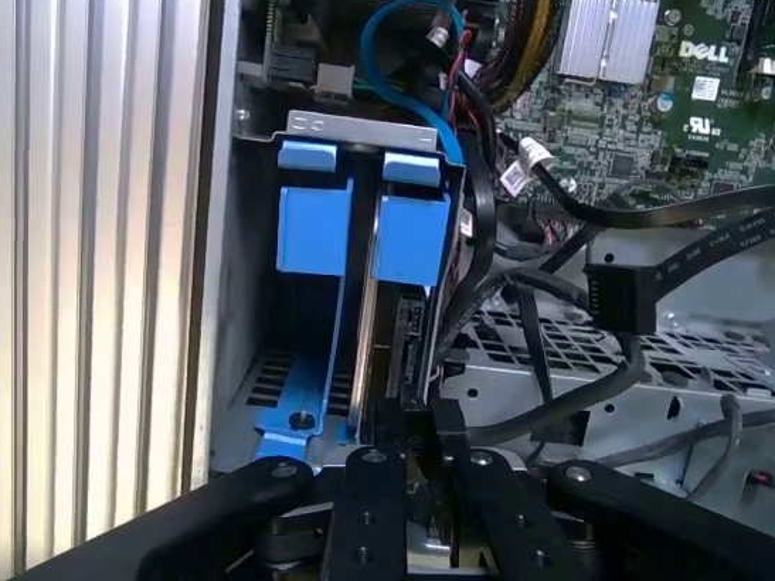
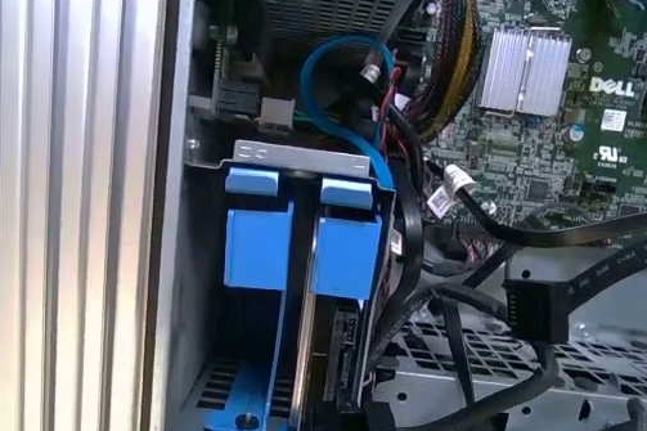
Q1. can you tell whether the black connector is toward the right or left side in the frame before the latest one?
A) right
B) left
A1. A) right

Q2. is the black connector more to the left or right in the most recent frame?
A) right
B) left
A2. A) right

